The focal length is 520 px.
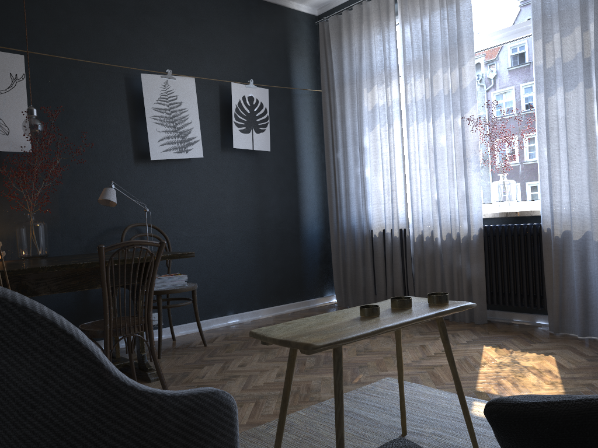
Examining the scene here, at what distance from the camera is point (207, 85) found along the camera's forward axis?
174 inches

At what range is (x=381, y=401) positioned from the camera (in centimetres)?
240

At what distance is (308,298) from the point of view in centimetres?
513

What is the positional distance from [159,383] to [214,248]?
1.69 metres

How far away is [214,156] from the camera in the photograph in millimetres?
4452

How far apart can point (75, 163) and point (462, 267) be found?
2.96 metres

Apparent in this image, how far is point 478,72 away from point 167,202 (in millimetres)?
2740

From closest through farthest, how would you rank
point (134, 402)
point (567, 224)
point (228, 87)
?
point (134, 402) < point (567, 224) < point (228, 87)

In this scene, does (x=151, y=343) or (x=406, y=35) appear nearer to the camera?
(x=151, y=343)

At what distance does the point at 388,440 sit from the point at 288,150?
344cm

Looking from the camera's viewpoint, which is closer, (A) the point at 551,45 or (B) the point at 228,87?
(A) the point at 551,45

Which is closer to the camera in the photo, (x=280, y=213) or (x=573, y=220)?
(x=573, y=220)

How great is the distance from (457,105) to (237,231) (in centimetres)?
210

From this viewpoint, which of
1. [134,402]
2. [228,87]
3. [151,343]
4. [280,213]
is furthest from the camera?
[280,213]

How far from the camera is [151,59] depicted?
4.10 metres

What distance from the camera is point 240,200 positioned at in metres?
4.62

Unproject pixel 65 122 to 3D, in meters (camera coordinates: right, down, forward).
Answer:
(-1.65, -0.77, 3.66)

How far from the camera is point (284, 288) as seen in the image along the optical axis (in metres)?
4.92

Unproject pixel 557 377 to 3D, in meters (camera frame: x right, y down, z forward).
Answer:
(1.29, 0.73, 2.59)

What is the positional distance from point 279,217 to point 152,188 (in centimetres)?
129

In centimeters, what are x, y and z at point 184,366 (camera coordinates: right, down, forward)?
(-71, 84, 322)

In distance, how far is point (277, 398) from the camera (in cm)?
254

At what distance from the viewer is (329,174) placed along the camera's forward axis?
198 inches
